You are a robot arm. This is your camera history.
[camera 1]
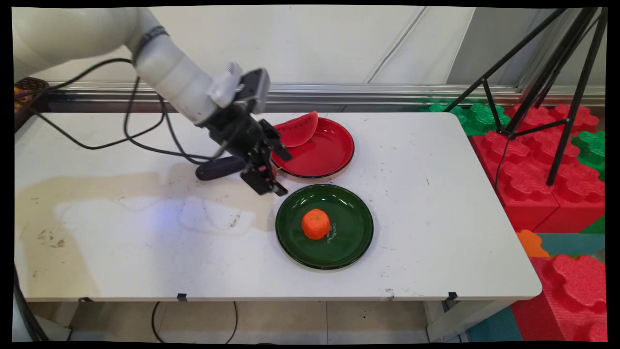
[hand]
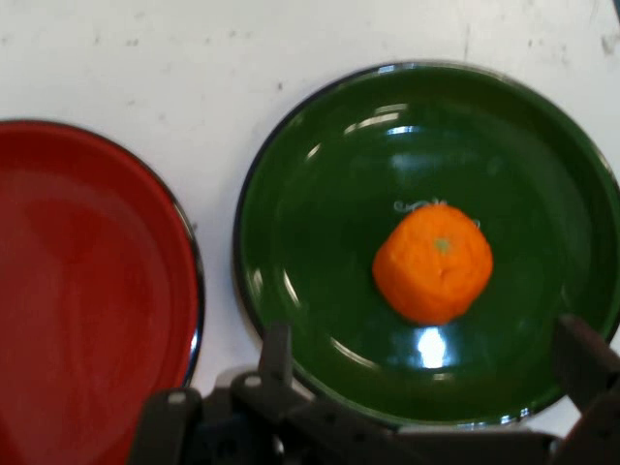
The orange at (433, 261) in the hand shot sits 31.2 cm from the camera.
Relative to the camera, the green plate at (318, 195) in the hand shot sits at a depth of 37.6 cm.
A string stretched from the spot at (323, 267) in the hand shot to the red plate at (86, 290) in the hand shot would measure 14.5 cm.
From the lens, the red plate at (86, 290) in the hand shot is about 36.1 cm away.
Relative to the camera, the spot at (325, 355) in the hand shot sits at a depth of 33.5 cm.
